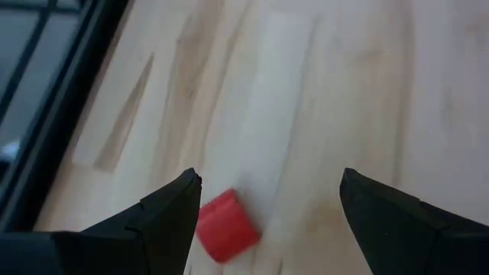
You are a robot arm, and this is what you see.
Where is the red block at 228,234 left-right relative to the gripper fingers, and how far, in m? Best guess: 0.021m to the left.
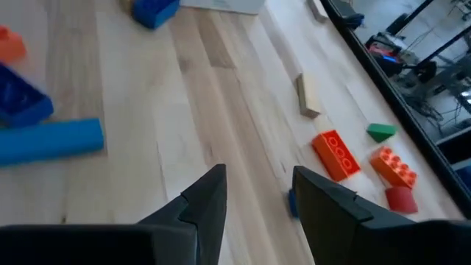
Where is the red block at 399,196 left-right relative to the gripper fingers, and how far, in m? Best guess: 0.205m to the right.
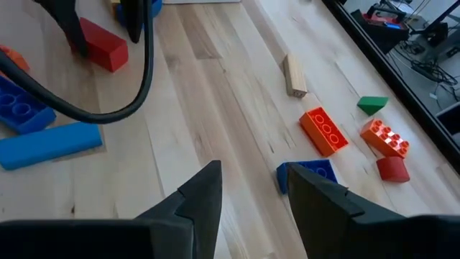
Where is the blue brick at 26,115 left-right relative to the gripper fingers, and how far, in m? Best guess: 0.198m to the left.
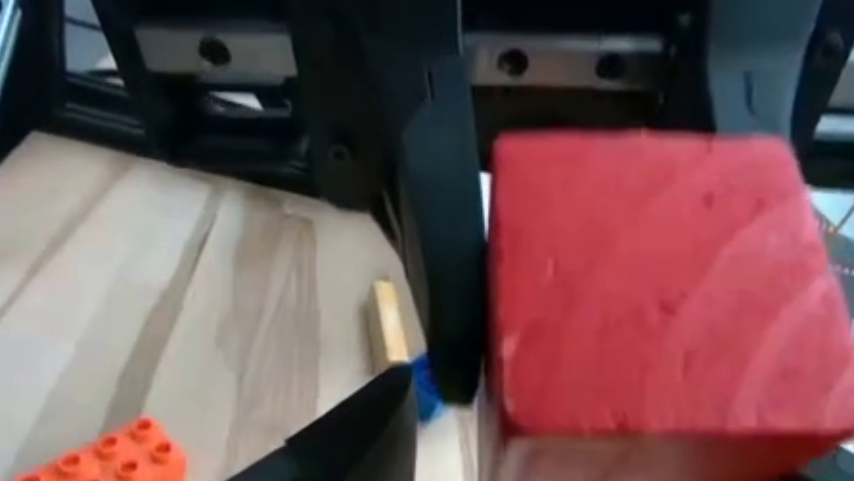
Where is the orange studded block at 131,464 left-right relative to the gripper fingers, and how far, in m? Best guess: 0.169m to the left.
